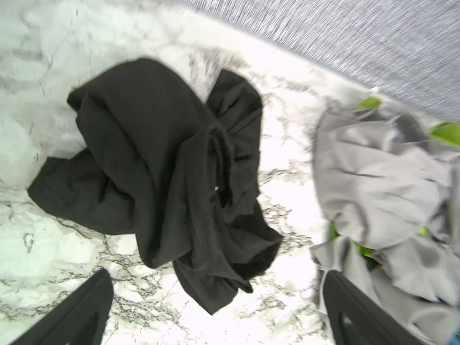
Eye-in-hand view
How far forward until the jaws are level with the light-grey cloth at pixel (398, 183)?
19.4 cm
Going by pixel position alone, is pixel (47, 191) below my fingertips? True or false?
false
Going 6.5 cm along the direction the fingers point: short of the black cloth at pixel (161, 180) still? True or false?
true
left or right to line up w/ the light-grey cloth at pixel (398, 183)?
right
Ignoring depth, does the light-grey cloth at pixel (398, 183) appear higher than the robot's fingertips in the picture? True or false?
true
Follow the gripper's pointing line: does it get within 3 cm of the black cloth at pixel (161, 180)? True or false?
false
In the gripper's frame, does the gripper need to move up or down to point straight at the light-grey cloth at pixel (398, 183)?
down
